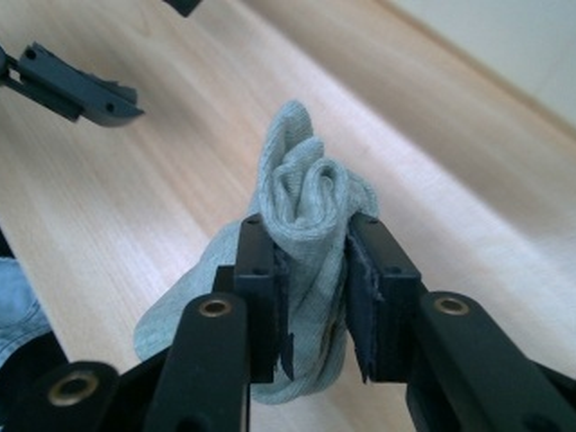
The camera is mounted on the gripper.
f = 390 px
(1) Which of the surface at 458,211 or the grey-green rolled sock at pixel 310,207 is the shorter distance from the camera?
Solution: the grey-green rolled sock at pixel 310,207
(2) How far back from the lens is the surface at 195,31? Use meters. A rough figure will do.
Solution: 0.21 m
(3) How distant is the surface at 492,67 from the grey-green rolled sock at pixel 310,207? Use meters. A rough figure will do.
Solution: 0.13 m
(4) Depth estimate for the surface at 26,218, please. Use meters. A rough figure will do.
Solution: 0.20 m
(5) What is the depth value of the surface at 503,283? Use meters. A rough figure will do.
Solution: 0.15 m
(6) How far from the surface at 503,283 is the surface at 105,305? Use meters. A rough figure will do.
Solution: 0.17 m
